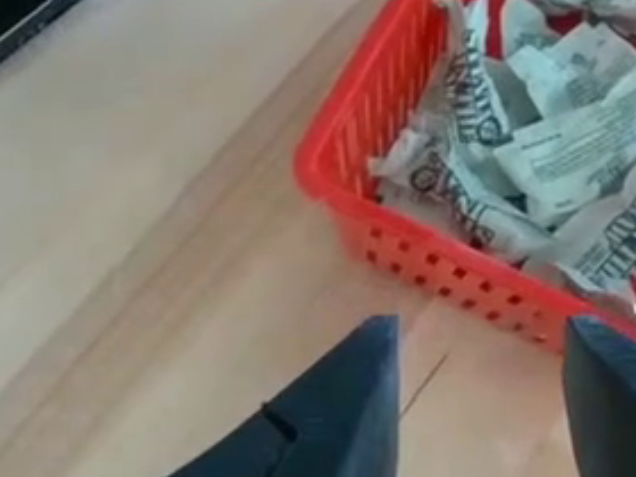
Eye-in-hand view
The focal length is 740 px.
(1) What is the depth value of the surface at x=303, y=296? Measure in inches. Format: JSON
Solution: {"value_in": 8.0}
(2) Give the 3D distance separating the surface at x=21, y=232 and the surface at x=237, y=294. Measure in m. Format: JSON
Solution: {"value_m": 0.058}
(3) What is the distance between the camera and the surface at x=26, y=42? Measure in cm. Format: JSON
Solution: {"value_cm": 22.9}
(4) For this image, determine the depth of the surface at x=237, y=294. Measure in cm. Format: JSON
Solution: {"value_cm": 20.2}
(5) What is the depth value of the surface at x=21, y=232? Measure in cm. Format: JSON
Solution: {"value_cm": 20.7}
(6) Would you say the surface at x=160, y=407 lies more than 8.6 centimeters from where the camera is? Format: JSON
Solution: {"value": true}
